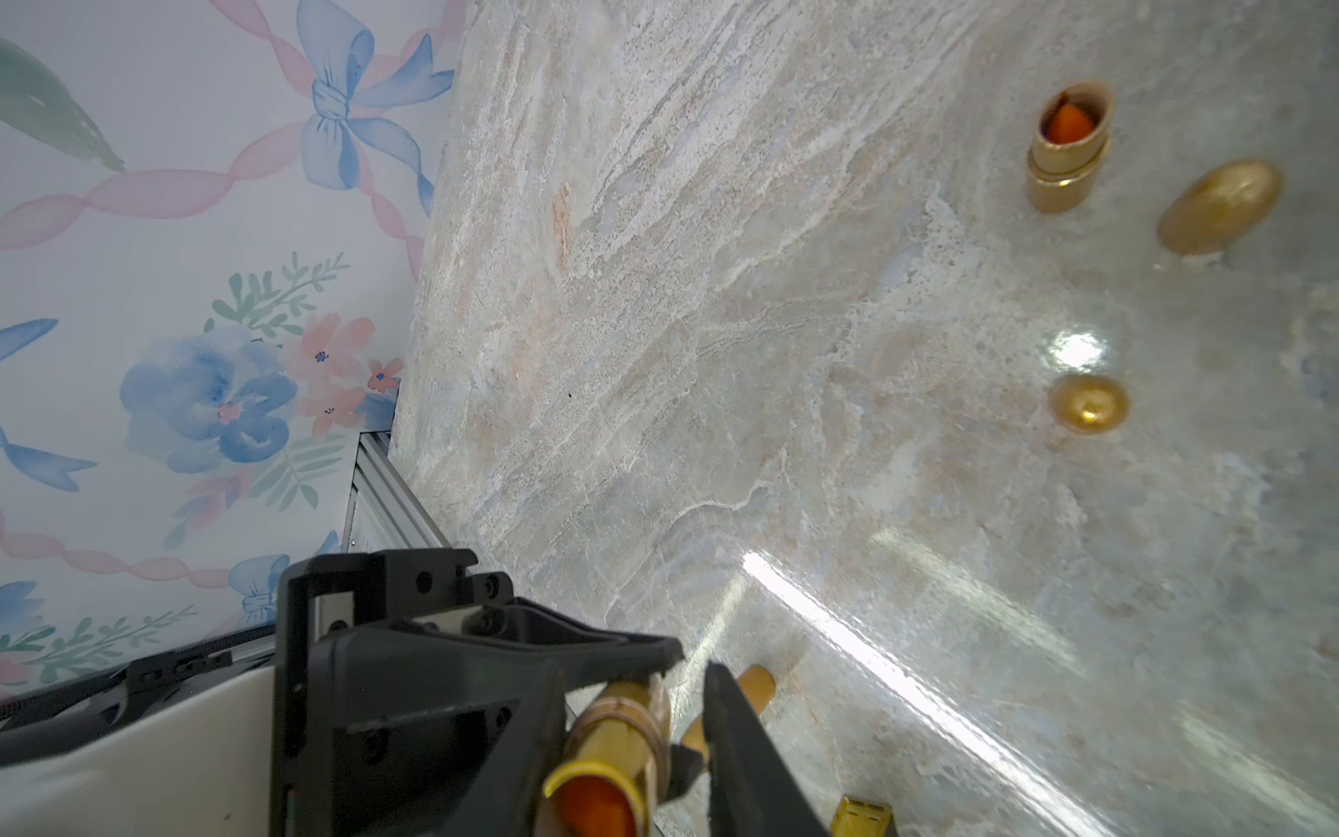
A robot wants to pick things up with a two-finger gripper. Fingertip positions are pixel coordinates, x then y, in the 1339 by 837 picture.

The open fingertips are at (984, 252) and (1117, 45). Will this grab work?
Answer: Yes

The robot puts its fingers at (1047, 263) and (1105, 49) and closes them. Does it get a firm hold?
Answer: Yes

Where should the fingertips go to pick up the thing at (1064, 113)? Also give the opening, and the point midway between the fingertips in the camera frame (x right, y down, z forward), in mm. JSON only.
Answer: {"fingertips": [[988, 173], [1153, 150]], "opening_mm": 40, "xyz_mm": [139, -78, 153]}

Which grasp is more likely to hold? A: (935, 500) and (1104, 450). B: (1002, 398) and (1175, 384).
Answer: B

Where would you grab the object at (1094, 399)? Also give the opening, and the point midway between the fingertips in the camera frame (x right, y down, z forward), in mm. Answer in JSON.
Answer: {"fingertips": [[1065, 456], [1101, 346]], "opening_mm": 37, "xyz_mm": [157, -6, 165]}

